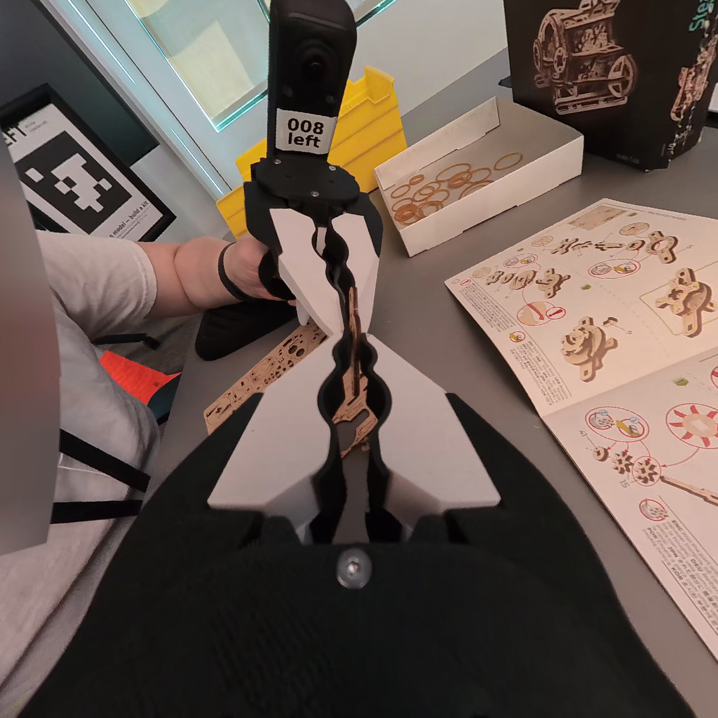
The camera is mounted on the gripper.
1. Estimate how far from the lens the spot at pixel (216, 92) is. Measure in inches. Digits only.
84.4
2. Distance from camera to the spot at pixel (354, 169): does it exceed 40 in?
No.
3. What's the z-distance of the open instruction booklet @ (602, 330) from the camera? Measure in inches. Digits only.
6.8
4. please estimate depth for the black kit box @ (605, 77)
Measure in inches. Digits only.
9.2
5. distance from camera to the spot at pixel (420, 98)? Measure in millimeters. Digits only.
2298
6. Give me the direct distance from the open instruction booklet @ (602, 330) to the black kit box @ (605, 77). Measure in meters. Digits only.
0.217
